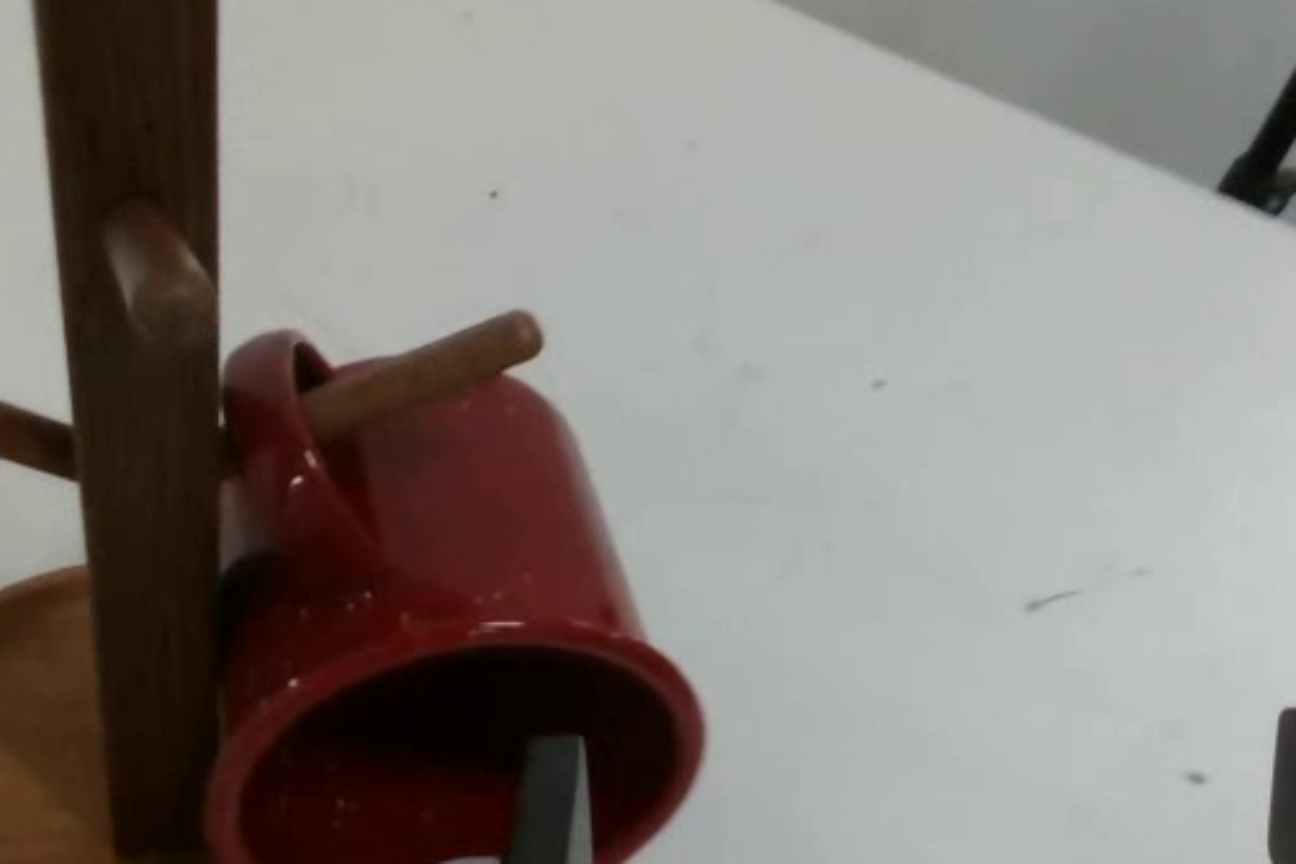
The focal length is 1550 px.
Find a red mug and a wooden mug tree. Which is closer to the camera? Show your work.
Red mug: pixel (441, 615), depth ≈ 27.4 cm
Wooden mug tree: pixel (124, 358), depth ≈ 24.2 cm
Comparison: 24.2 < 27.4
Answer: wooden mug tree
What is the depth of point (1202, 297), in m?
0.608
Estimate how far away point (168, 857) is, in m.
0.362
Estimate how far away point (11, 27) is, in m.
0.551
